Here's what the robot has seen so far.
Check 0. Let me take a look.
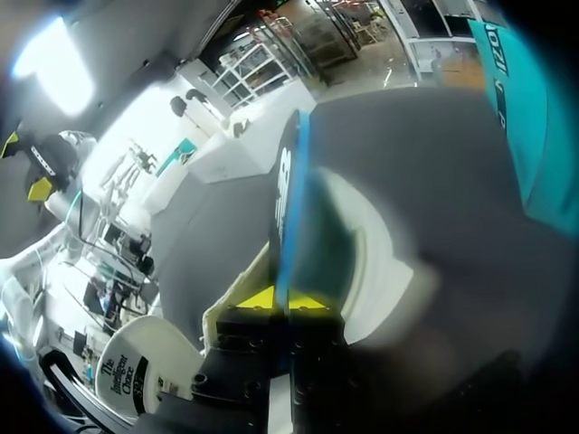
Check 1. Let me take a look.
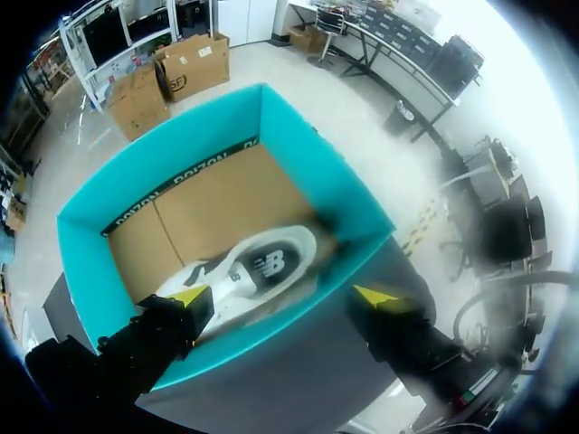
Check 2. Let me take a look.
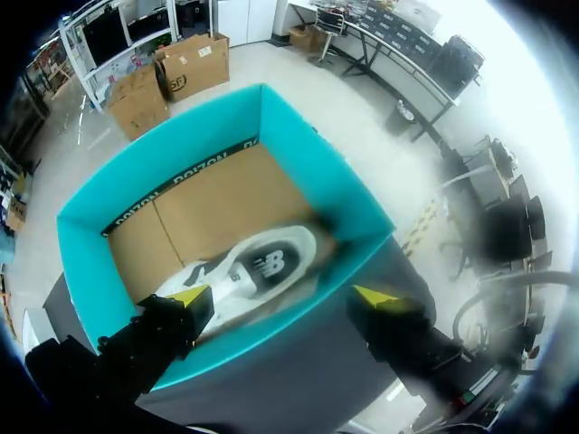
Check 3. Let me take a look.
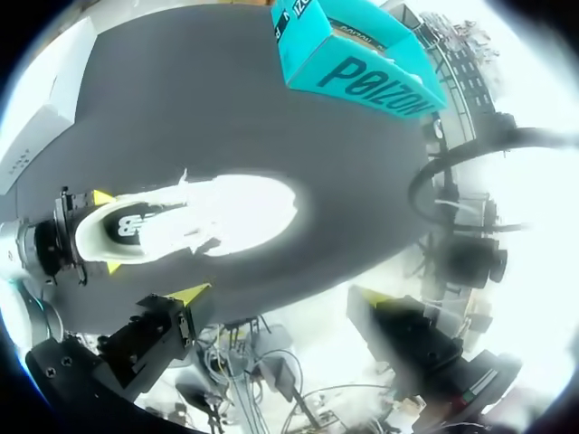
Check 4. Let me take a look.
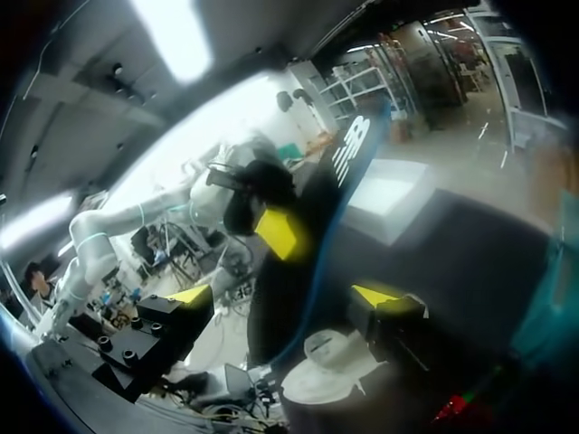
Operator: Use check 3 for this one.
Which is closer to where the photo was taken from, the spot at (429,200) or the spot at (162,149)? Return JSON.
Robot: {"estimate": "spot at (162,149)"}
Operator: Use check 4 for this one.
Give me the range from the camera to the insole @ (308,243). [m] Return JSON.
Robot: {"estimate_m": 0.14}
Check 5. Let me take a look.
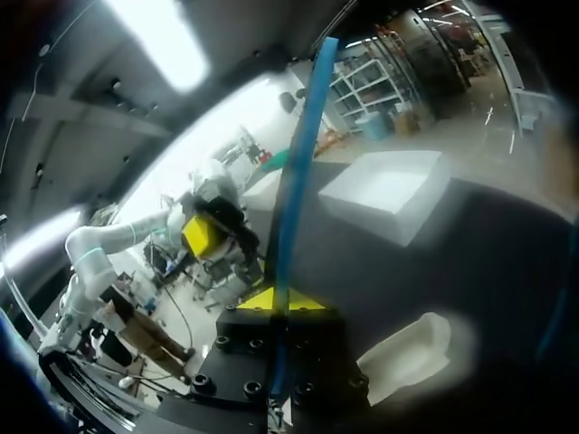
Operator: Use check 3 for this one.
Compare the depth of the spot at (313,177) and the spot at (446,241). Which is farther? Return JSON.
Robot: {"estimate": "spot at (446,241)"}
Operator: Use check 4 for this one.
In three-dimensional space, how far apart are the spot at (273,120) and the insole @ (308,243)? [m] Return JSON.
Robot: {"estimate_m": 4.72}
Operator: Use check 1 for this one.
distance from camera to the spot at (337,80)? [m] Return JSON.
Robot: {"estimate_m": 1.75}
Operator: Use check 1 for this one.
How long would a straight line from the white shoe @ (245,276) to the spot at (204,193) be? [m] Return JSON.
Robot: {"estimate_m": 0.19}
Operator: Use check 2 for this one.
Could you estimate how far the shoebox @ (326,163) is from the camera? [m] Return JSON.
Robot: {"estimate_m": 0.25}
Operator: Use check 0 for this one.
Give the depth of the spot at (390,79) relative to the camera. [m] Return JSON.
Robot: {"estimate_m": 1.84}
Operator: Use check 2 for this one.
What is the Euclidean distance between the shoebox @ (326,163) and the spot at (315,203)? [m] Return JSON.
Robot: {"estimate_m": 0.10}
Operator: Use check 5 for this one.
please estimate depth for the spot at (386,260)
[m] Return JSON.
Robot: {"estimate_m": 0.39}
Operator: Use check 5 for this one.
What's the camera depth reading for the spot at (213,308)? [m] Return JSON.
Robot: {"estimate_m": 2.17}
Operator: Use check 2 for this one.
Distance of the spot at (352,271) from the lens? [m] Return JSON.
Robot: {"estimate_m": 0.18}
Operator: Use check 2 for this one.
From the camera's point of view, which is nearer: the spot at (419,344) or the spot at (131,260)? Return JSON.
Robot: {"estimate": "spot at (419,344)"}
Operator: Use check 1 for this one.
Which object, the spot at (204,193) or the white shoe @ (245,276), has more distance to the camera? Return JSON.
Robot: {"estimate": "spot at (204,193)"}
